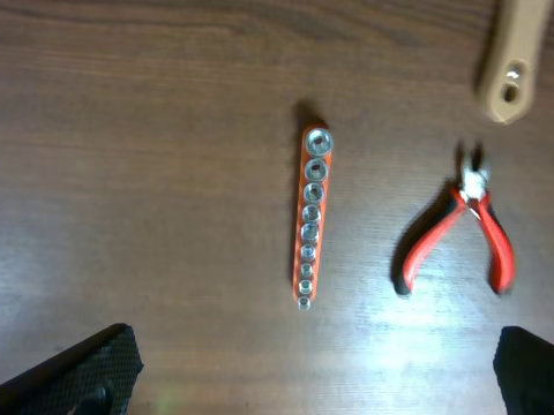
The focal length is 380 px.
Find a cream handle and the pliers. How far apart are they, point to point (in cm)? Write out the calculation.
Cream handle: at (509, 75), depth ≈ 21.0 cm
Pliers: at (471, 196), depth ≈ 23.9 cm
Offset across the image ≈ 6.8 cm
Depth offset = 23.9 - 21.0 = 2.9 cm
Total distance = √(offset across the image² + depth offset²) = √(6.8² + 2.9²) = 7.4 cm
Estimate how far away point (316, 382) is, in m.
0.300
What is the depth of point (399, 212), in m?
0.252
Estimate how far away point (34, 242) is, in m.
0.251
